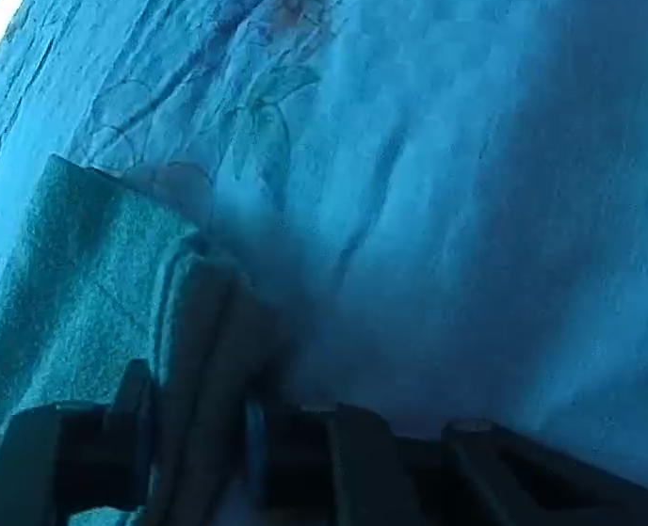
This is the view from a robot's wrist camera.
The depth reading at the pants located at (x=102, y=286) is 183 mm.
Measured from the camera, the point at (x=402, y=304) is 124 mm away.
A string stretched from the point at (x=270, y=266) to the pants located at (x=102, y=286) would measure 53 mm.
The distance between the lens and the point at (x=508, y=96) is 122 mm.
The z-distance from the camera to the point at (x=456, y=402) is 110 mm.
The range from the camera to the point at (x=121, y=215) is 192 mm.
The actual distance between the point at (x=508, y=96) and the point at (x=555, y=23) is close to 17 mm.
